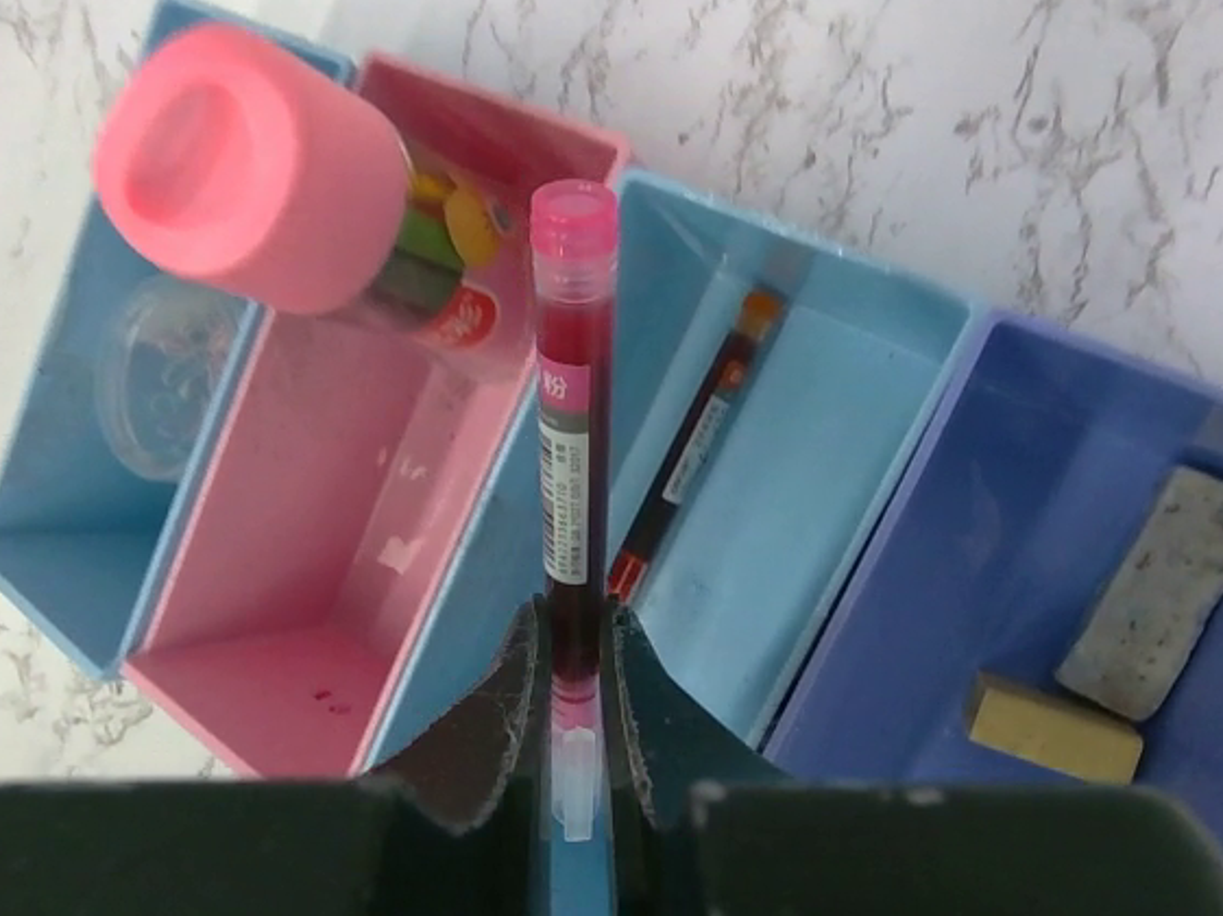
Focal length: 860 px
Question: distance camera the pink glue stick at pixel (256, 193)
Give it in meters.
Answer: 0.133 m

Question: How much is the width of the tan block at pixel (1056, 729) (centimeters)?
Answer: 1.6 cm

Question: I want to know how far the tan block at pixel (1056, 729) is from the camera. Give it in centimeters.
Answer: 18.1 cm

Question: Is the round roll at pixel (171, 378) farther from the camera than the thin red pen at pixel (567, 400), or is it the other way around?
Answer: the round roll

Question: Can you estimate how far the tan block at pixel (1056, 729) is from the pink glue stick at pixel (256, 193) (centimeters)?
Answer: 18.6 cm

